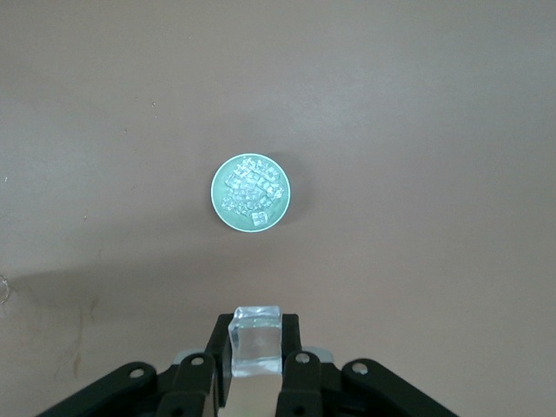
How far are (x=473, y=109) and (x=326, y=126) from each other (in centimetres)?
25.9

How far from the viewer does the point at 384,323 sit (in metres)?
0.660

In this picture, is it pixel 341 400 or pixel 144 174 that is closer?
pixel 341 400

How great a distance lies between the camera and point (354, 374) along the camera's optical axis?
0.105 m

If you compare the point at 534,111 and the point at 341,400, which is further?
the point at 534,111

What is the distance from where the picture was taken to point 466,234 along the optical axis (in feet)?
2.054

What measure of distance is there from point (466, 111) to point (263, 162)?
369 millimetres

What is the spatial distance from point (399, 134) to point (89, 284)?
0.650 metres

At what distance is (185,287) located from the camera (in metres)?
0.650

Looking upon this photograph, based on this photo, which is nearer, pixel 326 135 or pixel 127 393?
pixel 127 393

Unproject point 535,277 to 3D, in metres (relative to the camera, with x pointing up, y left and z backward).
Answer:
(-0.130, -0.491, -0.639)

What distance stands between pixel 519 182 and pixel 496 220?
0.254 ft

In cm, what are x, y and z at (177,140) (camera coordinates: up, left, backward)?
(12.5, 18.3, -60.1)

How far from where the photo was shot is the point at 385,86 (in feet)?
1.906

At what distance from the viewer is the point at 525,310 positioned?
0.652m

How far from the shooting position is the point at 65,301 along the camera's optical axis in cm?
66.0

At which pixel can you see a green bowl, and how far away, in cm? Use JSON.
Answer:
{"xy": [218, 195], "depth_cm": 58.1}

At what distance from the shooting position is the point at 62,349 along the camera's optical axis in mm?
678
